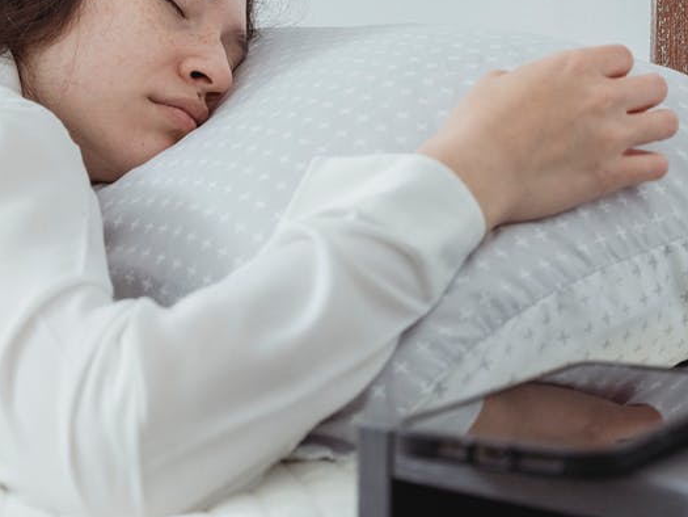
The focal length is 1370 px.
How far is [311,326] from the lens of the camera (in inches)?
31.9

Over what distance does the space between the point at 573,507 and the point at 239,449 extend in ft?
0.88

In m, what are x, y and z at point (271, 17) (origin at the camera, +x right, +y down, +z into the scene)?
(-0.09, -0.30, 1.70)

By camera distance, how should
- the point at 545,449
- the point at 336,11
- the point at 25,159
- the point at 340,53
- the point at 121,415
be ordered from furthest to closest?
the point at 336,11 > the point at 340,53 > the point at 25,159 > the point at 121,415 > the point at 545,449

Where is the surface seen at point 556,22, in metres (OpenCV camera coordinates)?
(0.23, -0.25, 1.45)

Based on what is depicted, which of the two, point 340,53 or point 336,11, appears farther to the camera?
point 336,11

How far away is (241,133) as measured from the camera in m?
1.09

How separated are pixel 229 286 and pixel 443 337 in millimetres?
153

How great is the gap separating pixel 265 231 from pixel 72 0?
1.46 ft

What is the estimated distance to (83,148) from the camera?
128 centimetres

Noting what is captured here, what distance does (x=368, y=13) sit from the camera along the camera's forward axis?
1.63 meters

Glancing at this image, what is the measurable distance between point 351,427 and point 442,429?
0.24 meters

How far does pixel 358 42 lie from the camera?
117cm

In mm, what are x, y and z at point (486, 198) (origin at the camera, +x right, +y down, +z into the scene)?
(95, -40, 907)

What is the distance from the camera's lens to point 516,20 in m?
1.48

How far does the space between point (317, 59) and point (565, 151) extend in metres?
0.30

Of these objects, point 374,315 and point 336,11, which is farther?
point 336,11

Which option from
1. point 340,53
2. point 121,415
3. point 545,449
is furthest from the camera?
point 340,53

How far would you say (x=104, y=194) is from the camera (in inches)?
45.2

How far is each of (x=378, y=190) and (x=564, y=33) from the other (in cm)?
64

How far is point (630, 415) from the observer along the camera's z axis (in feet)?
2.22

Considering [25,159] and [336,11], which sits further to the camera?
[336,11]

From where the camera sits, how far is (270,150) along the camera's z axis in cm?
104
